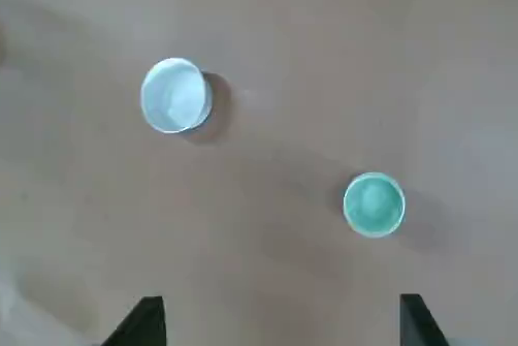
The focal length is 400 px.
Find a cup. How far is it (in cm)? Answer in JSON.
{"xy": [374, 203], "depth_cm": 55.8}
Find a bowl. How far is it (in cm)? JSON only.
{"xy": [174, 94], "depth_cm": 66.9}
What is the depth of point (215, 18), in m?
0.666
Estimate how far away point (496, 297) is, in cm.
52.4
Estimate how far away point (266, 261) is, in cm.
62.3
